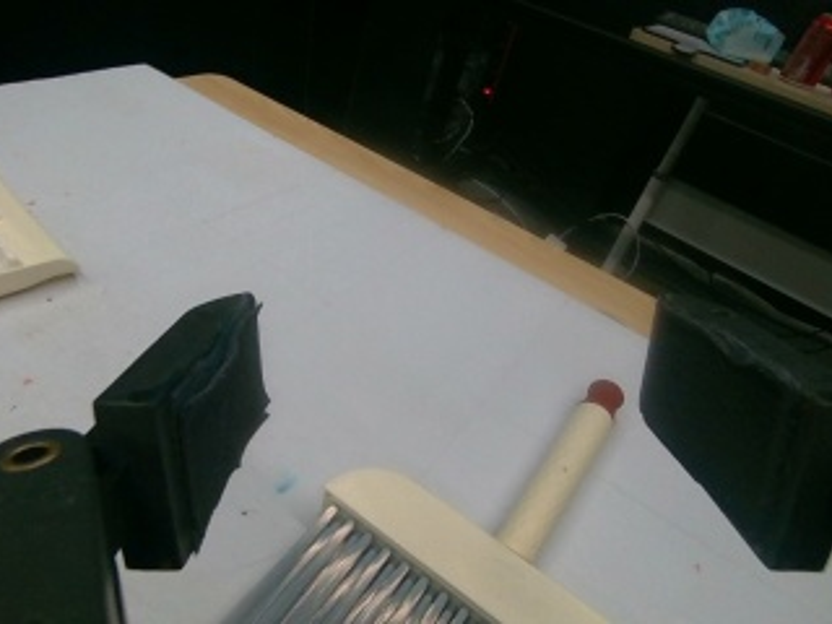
- width of the brush handle located at (547,495) in scene: 2.0 cm
